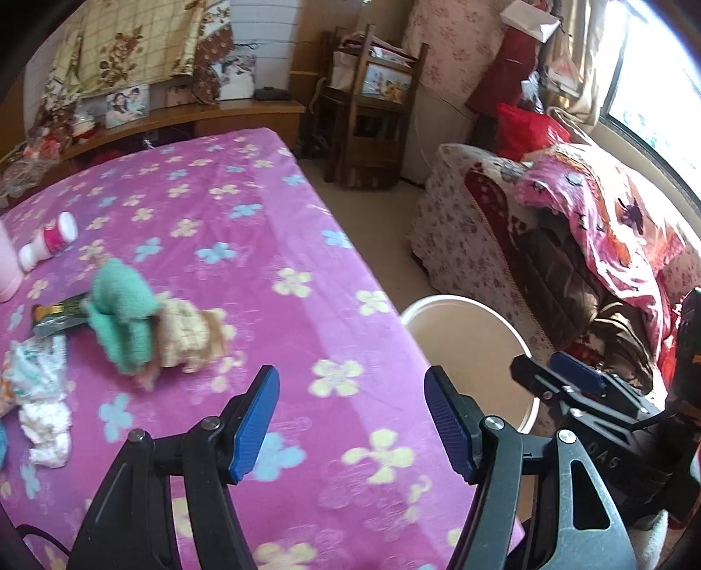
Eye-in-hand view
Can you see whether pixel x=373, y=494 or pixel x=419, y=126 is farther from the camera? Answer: pixel x=419, y=126
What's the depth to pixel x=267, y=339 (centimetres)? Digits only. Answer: 21.5
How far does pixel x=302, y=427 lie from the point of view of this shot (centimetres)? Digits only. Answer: 17.5
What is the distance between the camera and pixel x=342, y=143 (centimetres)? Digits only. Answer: 115.2
